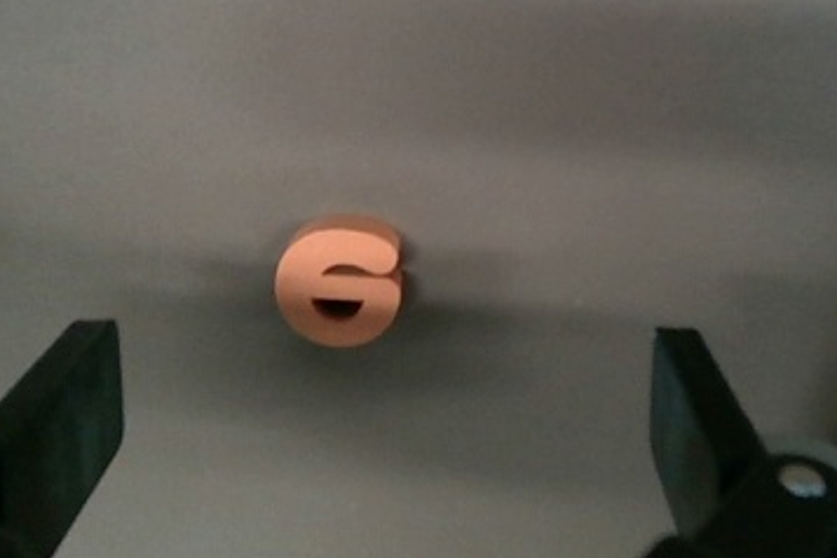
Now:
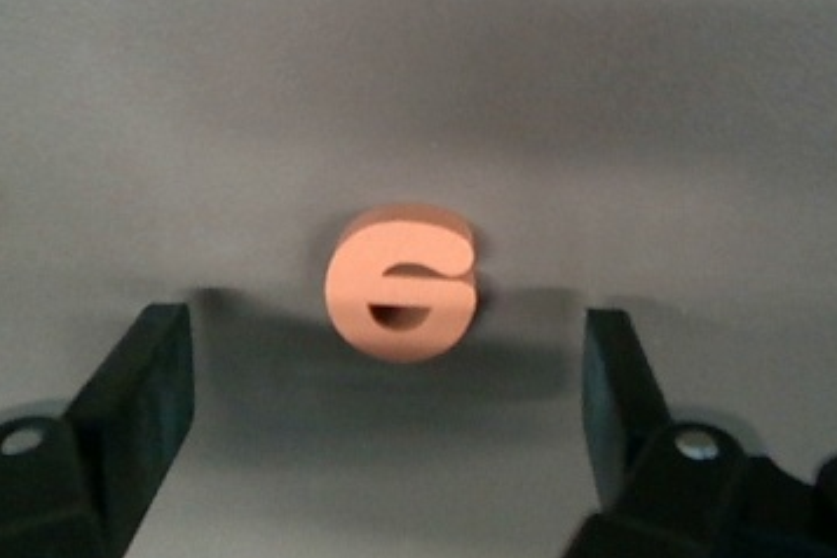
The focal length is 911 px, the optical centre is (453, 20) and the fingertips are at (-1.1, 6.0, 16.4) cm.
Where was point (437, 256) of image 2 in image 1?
[367, 259]
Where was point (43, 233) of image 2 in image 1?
[42, 242]
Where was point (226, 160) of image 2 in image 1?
[196, 176]
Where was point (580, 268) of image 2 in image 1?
[495, 260]
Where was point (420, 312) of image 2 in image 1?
[354, 304]
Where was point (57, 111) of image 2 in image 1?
[55, 139]
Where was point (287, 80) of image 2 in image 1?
[259, 99]
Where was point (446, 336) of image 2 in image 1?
[377, 324]
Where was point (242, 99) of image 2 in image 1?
[211, 123]
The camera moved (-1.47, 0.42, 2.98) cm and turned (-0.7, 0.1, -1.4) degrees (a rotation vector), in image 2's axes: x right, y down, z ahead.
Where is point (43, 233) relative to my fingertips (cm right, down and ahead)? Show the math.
In image 1: (42, 242)
Lens distortion: small
Corrected for the turn = (42, 242) rotated by (0.7, -0.1, 1.4) degrees = (36, 220)
Shift in y = 220 - 233 = -13 px
Pixels from centre = 220 - 20 = 200 px
Depth = (focal length * move down - pixels from centre * move ahead) / shift = (911 * 0.42 - 200 * 2.98) / (-13) = (382.62 - 596) / (-13) = -213.38 / (-13) = 16.4 cm
Right of the camera = (x - centre x) * depth / focal length = (43 - 453) * 16.4 / 911 = -7.4 cm
Down from the camera = (y - centre y) * depth / focal length = (233 - 20) * 16.4 / 911 = 3.8 cm
From the fingertips = (right, down, depth) - fingertips = (-7.4, 3.8, 16.4) - (-1.1, 6.0, 16.4) = (-6.3, -2.2, 0.0) cm
If I closed now, would that point be between the fingertips? no
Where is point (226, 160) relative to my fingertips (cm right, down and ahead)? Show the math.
In image 1: (196, 176)
Lens distortion: small
Corrected for the turn = (196, 176) rotated by (0.7, -0.1, 1.4) degrees = (191, 158)
Shift in x = 191 - 226 = -35 px
Pixels from centre = 191 - 453 = -262 px
Depth = (focal length * move right - pixels from centre * move ahead) / shift = (911 * (-1.47) - (-262) * 2.98) / (-35) = (-1339.17 - (-780.76)) / (-35) = -558.41 / (-35) = 16.0 cm
Right of the camera = (x - centre x) * depth / focal length = (226 - 453) * 16.0 / 911 = -4.0 cm
Down from the camera = (y - centre y) * depth / focal length = (160 - 20) * 16.0 / 911 = 2.5 cm
From the fingertips = (right, down, depth) - fingertips = (-4.0, 2.5, 16.0) - (-1.1, 6.0, 16.4) = (-2.9, -3.5, -0.4) cm
If I closed now, would that point be between the fingertips? no
